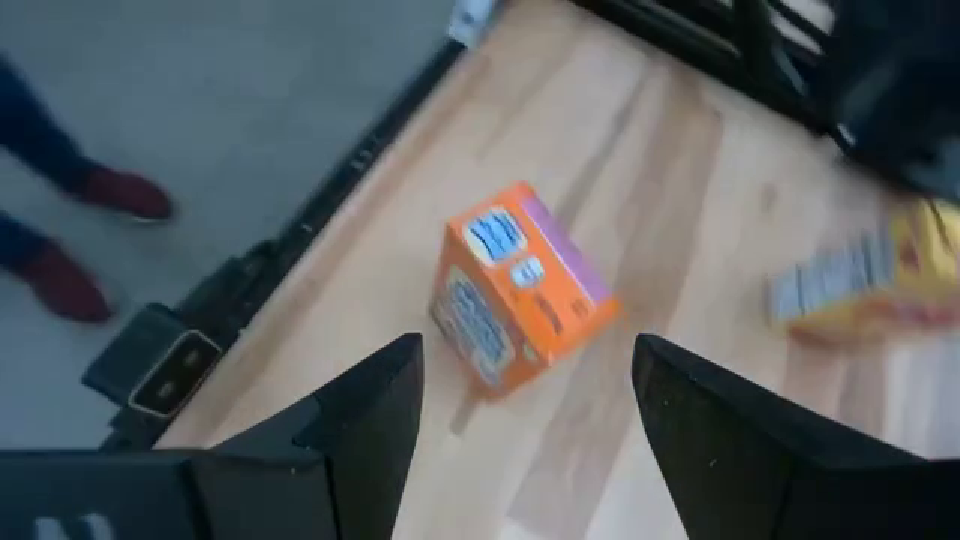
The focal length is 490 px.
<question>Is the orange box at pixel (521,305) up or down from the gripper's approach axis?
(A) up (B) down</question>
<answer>B</answer>
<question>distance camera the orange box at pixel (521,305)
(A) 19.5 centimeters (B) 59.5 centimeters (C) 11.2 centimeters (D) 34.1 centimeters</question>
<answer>A</answer>
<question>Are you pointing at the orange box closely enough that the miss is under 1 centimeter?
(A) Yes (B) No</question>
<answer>B</answer>
